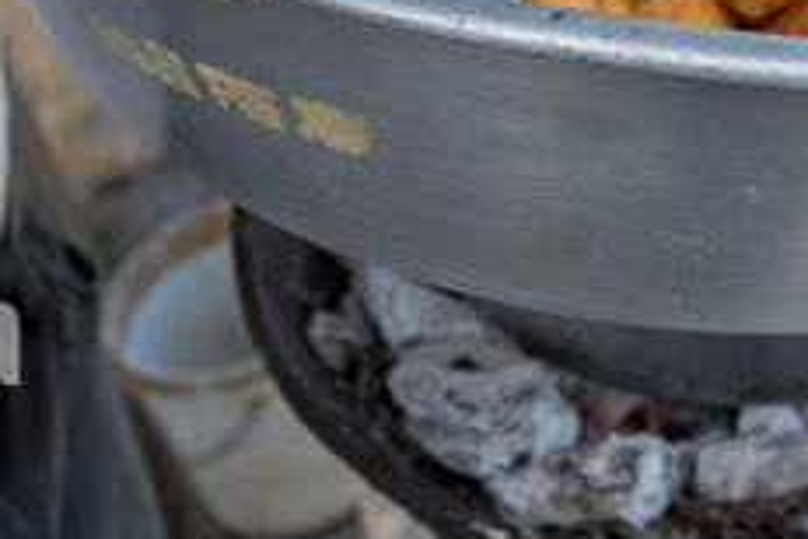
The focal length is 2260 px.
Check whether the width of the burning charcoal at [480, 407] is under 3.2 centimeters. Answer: No
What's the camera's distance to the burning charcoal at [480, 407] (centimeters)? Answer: 83.7
